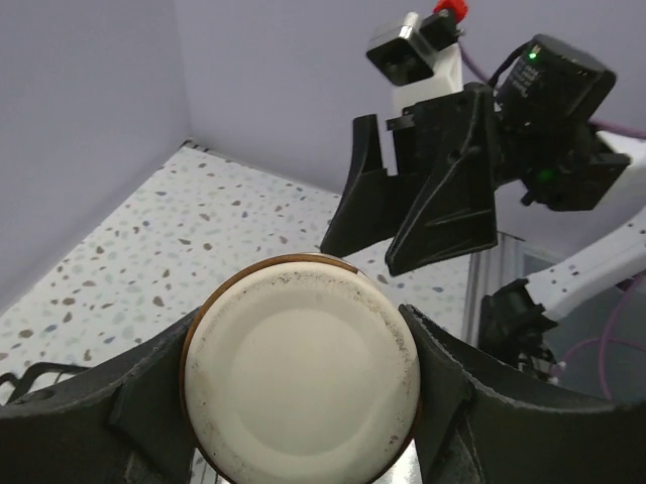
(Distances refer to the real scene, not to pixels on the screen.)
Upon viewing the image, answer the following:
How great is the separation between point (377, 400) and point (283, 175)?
33.78 inches

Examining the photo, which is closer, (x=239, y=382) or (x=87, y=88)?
(x=239, y=382)

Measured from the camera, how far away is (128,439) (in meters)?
0.08

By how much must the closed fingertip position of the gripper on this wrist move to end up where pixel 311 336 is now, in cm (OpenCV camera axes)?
(0.3, 0.0, -4.2)

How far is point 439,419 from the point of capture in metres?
0.10

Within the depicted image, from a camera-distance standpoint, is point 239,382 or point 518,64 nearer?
point 239,382

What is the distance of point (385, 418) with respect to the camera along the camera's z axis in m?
0.10

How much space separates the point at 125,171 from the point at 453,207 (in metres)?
0.75

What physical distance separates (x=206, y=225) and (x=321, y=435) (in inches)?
28.65

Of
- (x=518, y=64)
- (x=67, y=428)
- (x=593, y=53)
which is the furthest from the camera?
(x=593, y=53)

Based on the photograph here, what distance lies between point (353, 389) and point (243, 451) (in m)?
0.03

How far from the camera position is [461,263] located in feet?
2.66

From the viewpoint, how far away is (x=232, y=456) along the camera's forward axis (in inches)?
3.93

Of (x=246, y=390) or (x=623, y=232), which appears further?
(x=623, y=232)

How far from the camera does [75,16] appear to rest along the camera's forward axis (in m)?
0.57

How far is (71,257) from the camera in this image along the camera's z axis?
27.12 inches

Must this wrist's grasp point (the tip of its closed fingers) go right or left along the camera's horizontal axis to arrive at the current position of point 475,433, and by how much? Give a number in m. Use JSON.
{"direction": "right", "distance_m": 0.036}

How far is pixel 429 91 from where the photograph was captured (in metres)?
0.28

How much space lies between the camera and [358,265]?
0.77 m

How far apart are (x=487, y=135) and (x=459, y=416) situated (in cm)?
19.7

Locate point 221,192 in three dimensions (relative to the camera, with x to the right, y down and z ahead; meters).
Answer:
(-0.234, -0.115, 0.853)

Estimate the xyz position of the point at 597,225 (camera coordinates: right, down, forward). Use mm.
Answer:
(546, -41, 794)

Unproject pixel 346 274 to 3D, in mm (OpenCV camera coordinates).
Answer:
(5, 8, 108)

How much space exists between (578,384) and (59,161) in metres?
0.94

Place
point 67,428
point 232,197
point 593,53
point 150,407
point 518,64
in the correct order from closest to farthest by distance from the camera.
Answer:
point 67,428 → point 150,407 → point 518,64 → point 593,53 → point 232,197

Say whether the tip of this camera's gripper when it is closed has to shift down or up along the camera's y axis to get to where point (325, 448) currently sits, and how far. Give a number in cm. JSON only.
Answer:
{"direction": "down", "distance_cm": 2.9}

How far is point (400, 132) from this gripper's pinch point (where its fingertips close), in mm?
195
